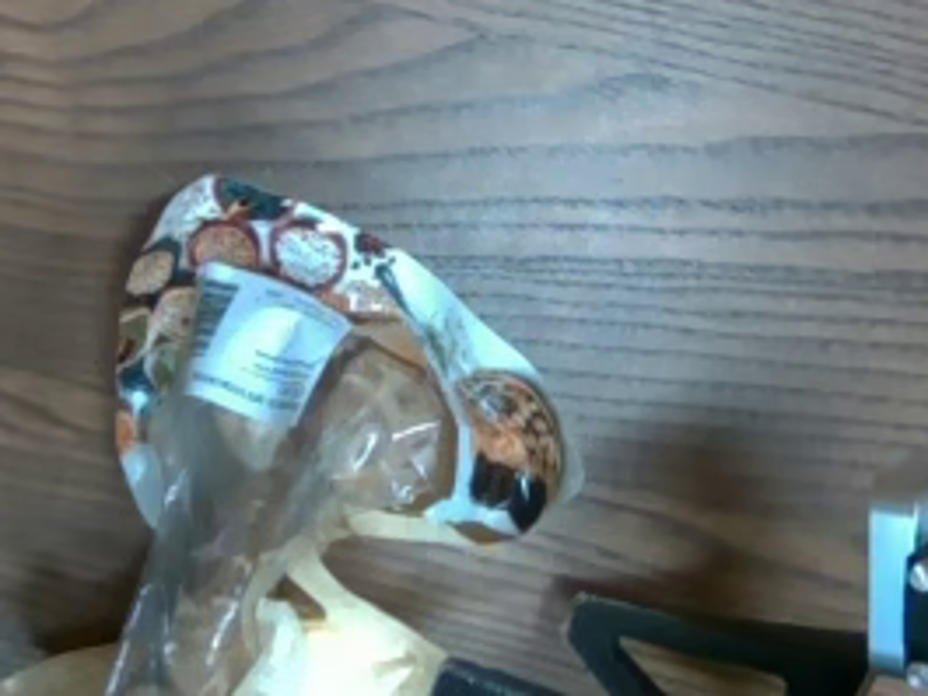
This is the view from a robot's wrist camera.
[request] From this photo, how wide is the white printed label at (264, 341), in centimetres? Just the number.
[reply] 3.3
